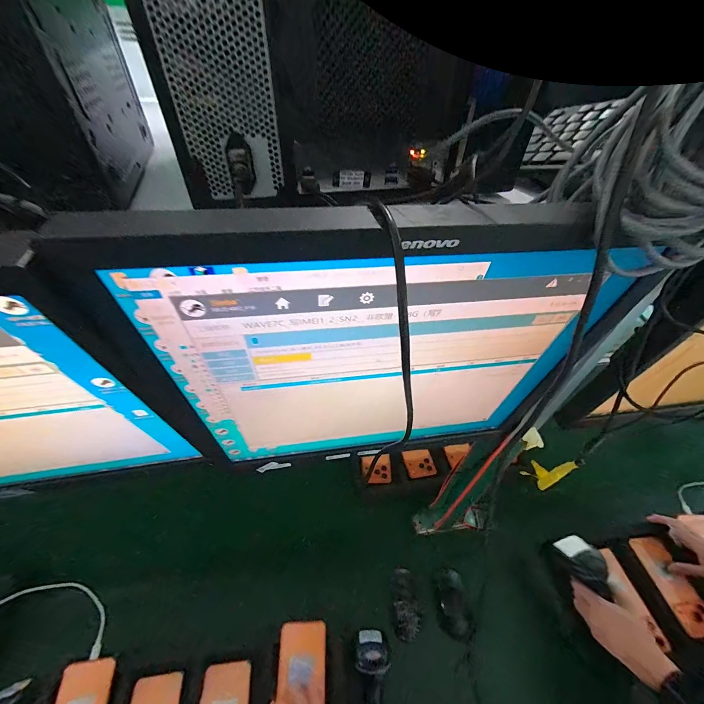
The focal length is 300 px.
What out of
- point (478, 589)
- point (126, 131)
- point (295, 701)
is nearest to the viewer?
point (126, 131)

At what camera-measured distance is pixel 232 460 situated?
0.354 m

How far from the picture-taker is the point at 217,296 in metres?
0.174

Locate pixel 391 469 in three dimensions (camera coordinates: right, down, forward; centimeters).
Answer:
(10.7, 31.6, 81.4)

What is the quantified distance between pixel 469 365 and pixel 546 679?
2.252ft

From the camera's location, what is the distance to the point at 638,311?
10.36 inches

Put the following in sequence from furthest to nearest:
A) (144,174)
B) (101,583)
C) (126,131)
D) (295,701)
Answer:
(101,583) > (295,701) > (144,174) > (126,131)

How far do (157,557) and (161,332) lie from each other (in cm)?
62.3

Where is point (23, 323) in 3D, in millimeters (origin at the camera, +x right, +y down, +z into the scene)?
(-178, -15, 164)

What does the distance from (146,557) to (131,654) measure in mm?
140

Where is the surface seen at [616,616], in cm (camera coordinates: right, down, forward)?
(45.4, 45.4, 51.9)

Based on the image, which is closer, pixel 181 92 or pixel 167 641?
pixel 181 92

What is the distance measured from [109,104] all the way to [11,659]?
91.5 centimetres

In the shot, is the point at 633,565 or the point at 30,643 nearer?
the point at 30,643

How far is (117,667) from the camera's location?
19.84 inches

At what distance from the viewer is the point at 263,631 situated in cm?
55.5

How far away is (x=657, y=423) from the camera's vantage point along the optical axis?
66.8cm

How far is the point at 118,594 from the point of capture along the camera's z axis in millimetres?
543

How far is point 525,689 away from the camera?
54.4cm

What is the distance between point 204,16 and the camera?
20.3 centimetres

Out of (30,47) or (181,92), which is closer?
(30,47)

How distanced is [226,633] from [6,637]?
42.0 cm

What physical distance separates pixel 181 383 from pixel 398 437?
0.247 m
